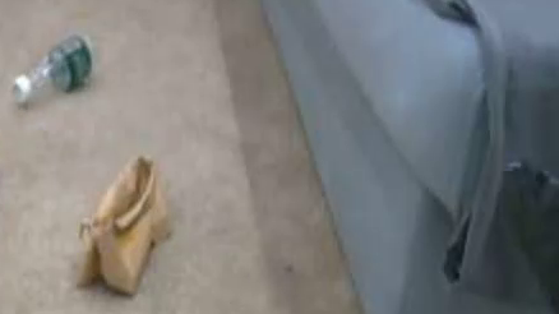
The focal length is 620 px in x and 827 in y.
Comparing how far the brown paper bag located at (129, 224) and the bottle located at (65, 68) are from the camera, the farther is the bottle.
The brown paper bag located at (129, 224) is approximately 3 inches in width.
